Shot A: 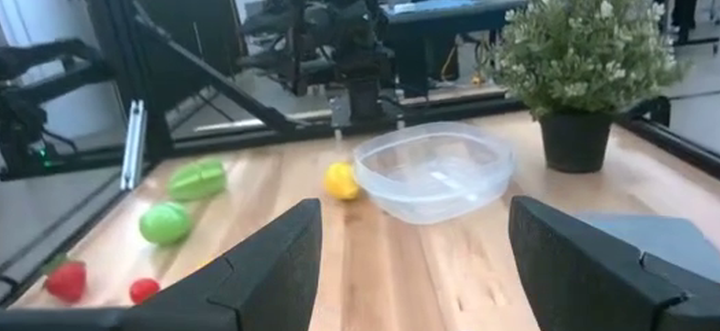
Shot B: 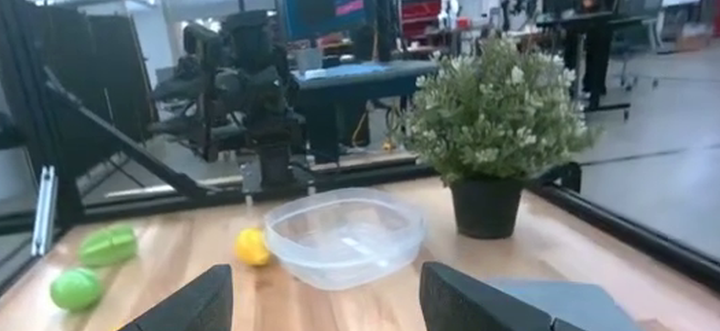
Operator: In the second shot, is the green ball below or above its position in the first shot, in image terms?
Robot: below
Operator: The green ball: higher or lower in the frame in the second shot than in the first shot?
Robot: lower
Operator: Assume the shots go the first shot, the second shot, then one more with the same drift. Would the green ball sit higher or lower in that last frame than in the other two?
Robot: lower
